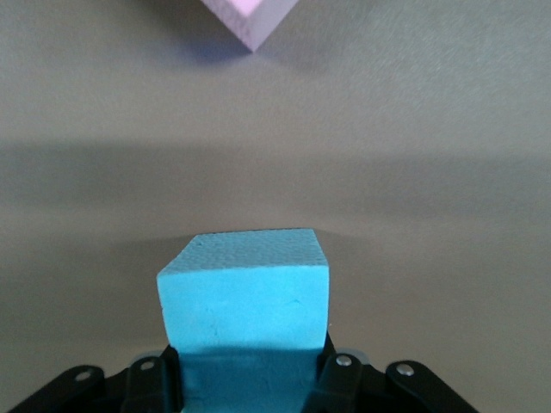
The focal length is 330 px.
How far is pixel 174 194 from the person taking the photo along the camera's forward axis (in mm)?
163

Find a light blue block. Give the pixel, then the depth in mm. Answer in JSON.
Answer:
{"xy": [246, 292], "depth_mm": 109}

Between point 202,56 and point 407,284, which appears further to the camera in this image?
point 407,284

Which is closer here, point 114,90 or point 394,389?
point 394,389

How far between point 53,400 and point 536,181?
0.217 meters

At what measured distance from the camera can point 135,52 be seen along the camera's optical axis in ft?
0.478

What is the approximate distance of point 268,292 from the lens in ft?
0.359

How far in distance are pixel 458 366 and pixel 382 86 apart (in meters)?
0.165

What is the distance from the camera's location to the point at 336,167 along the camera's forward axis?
0.161 meters

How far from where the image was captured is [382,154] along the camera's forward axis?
0.160m

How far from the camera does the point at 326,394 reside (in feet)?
0.295

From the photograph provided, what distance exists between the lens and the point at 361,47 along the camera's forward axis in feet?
0.481

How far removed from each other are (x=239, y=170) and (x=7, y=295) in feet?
0.474

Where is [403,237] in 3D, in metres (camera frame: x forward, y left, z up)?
(0.172, -0.065, -0.015)

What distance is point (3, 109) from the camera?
0.499 feet

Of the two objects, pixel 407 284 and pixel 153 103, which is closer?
pixel 153 103

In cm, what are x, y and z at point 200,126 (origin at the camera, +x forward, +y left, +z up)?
(15.4, 3.6, 3.8)

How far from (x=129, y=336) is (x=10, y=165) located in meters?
0.107
